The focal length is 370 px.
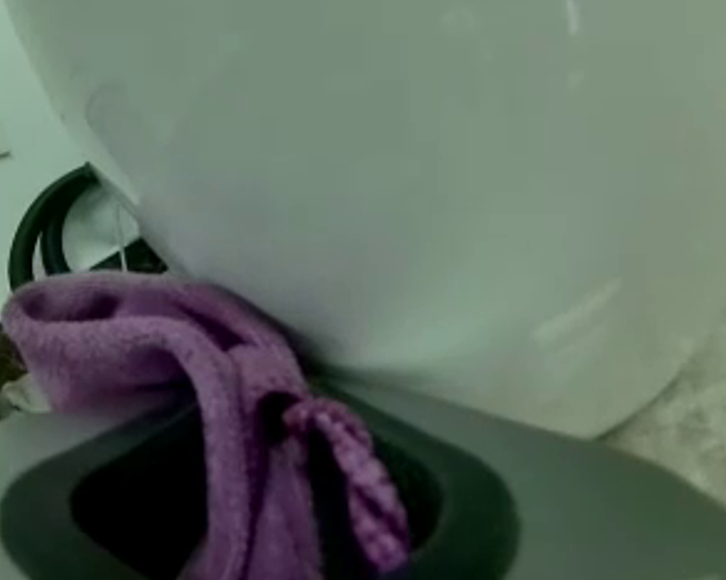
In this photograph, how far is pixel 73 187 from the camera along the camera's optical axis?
20.30 inches

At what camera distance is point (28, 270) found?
42.7 centimetres

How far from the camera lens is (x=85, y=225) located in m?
0.59

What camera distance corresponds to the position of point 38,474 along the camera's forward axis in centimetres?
5.2

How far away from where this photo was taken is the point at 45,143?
50.9 cm

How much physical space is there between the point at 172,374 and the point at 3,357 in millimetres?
605

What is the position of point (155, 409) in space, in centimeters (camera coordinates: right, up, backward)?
(-4.8, -3.1, -8.3)

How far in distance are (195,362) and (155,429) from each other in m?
0.02

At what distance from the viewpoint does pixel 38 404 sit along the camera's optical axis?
0.38 metres

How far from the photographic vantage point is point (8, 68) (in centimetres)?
41.4

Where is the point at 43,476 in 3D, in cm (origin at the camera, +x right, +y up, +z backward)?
(-5.3, -3.8, -5.2)

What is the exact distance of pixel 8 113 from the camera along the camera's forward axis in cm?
43.1
